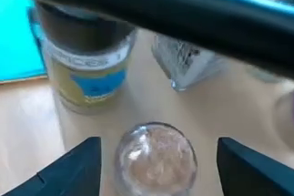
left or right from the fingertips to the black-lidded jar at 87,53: left
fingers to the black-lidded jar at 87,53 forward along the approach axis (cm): 1.9
